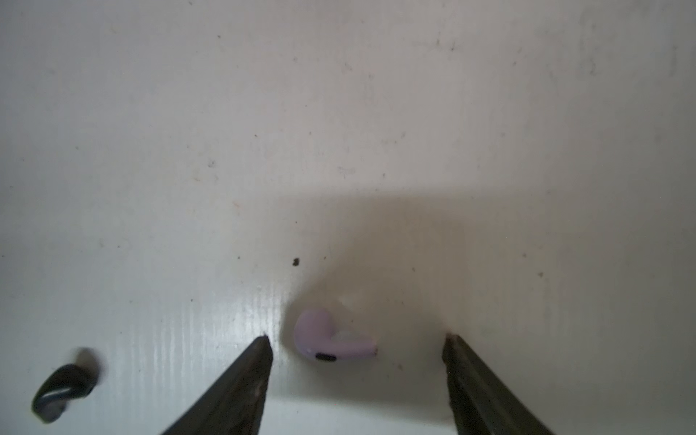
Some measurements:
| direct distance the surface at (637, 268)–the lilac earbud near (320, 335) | 4.8 inches |
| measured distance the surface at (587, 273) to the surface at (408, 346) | 2.9 inches |
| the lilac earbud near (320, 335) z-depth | 4.0 inches |
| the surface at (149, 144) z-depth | 4.1 inches |
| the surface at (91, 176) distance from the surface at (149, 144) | 1.2 inches |
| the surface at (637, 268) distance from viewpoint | 3.5 inches |
